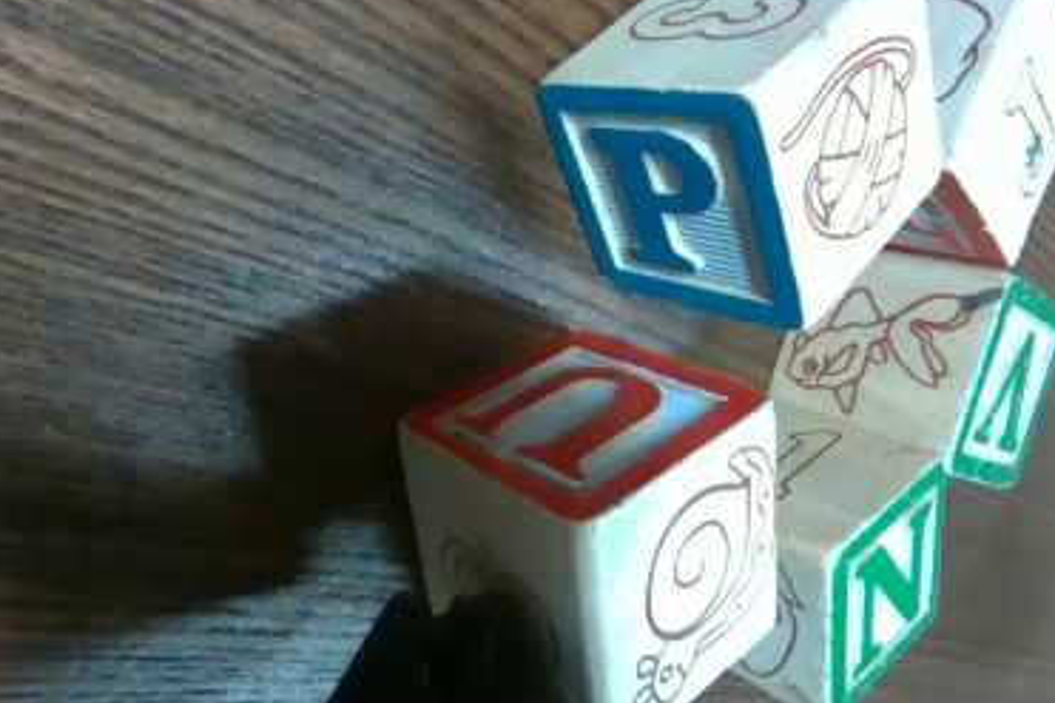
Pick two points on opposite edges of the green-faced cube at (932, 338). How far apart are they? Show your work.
Actual size ≈ 2.6 cm
Edges: (891, 433), (964, 266)
Apparent size = √((964 - 891)² + (433 - 266)²) = 182 px
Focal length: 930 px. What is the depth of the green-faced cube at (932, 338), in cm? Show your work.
Depth = focal length · actual size / apparent size = 930 · 2.6 / 182 = 13.3 cm
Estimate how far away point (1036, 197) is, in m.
0.126
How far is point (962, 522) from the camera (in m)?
0.218
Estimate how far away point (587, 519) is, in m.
0.081
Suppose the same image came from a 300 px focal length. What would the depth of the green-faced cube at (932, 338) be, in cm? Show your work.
Depth = focal length · actual size / apparent size = 300 · 2.6 / 182 = 4.3 cm
